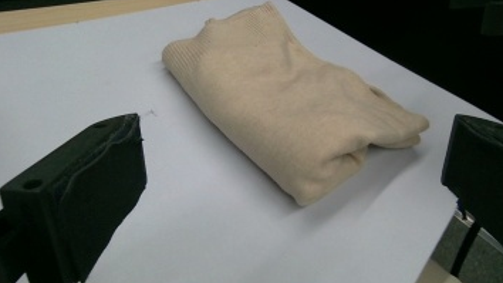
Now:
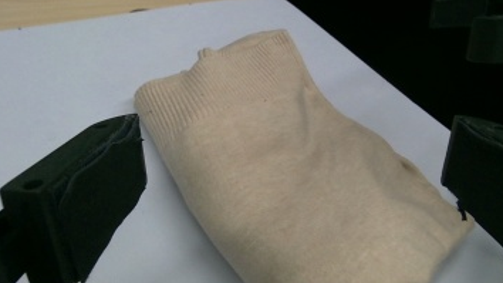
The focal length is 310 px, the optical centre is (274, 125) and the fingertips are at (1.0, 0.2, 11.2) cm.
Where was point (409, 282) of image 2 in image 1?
[359, 134]
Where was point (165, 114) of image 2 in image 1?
[184, 57]
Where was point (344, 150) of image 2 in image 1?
[319, 76]
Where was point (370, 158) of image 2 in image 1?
[341, 83]
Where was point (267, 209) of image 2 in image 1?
[259, 101]
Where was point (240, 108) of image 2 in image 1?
[237, 49]
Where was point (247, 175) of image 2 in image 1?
[244, 85]
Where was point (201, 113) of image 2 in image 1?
[209, 51]
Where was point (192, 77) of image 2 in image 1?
[202, 34]
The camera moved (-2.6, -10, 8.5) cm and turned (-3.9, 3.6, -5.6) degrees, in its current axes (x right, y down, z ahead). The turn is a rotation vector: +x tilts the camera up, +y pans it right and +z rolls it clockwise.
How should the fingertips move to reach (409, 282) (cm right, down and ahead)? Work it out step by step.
In image 1: (359, 134)
Lens distortion: small
Without the rotation = (359, 134) rotated by (3.9, -3.6, 5.6) degrees = (338, 120)
Shift in y = 120 - 282 = -162 px
Pixels from centre = 120 - 125 = -5 px
Depth = (focal length * move down - pixels from centre * move ahead) / shift = (310 * (-10) - (-5) * 8.5) / (-162) = (-3100 - (-42.5)) / (-162) = -3057.5 / (-162) = 18.9 cm
Right of the camera: about 8.4 cm
Down from the camera: about 9.7 cm
From the fingertips = (right, down, depth) - fingertips = (8.4, 9.7, 18.9) - (1.0, 0.2, 11.2) = (7.4, 9.5, 7.7) cm
Between the fingers? no
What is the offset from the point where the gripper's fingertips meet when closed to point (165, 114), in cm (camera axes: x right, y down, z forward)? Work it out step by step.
In image 1: (184, 57)
Lens distortion: small
Without the rotation = (184, 57) rotated by (3.9, -3.6, 5.6) degrees = (169, 23)
Shift in y = 23 - 114 = -91 px
Pixels from centre = 23 - 125 = -102 px
Depth = (focal length * move down - pixels from centre * move ahead) / shift = (310 * (-10) - (-102) * 8.5) / (-91) = (-3100 - (-867)) / (-91) = -2233 / (-91) = 24.5 cm
Right of the camera = (x - centre x) * depth / focal length = (165 - 274) * 24.5 / 310 = -8.6 cm
Down from the camera = (y - centre y) * depth / focal length = (114 - 125) * 24.5 / 310 = -0.9 cm
From the fingertips = (right, down, depth) - fingertips = (-8.6, -0.9, 24.5) - (1.0, 0.2, 11.2) = (-9.6, -1.1, 13.3) cm
Between the fingers? no
